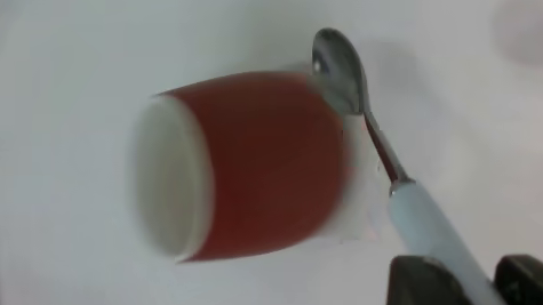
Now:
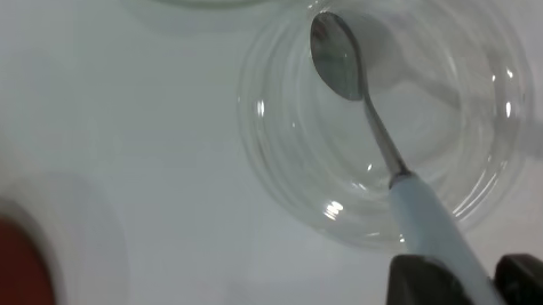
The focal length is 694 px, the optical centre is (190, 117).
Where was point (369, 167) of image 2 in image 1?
out of view
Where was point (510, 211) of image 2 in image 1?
out of view
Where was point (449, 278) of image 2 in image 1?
on the gripper
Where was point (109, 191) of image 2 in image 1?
[430, 66]
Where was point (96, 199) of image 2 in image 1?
[413, 73]
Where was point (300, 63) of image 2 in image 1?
out of view
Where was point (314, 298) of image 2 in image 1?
out of view
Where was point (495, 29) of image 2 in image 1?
out of view
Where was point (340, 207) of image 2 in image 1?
out of view
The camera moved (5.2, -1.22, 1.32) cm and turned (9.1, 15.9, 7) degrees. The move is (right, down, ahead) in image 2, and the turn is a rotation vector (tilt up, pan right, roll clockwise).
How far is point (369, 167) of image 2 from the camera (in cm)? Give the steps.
Same point in image 1: out of view, so can't triangulate
Depth ≈ 22.4 cm
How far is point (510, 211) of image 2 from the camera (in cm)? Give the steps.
Same point in image 1: out of view, so can't triangulate
Depth ≈ 19.8 cm
